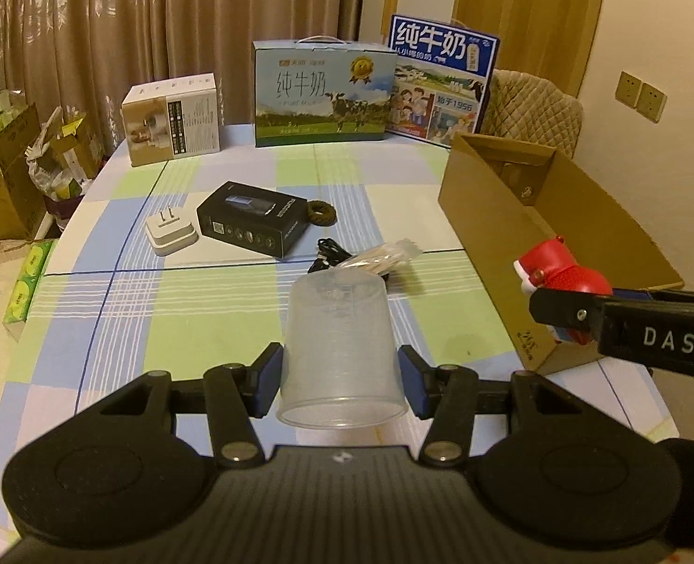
lens-to-translucent plastic cup at [340, 344] distance - 5 inches
farther object (the checked table at [118, 325] | the surface at [267, 83]) - the surface at [267, 83]
d(the checked table at [118, 325], the translucent plastic cup at [340, 344]) - 12 inches
the surface at [183, 156] range from camera - 23 inches
dist the surface at [183, 156] to the surface at [267, 83] - 8 inches
more distant of the surface at [568, 17] / the surface at [516, 204] - the surface at [568, 17]
the surface at [163, 127] camera depth - 21 inches
the surface at [208, 20] / the surface at [101, 228] distance - 48 inches
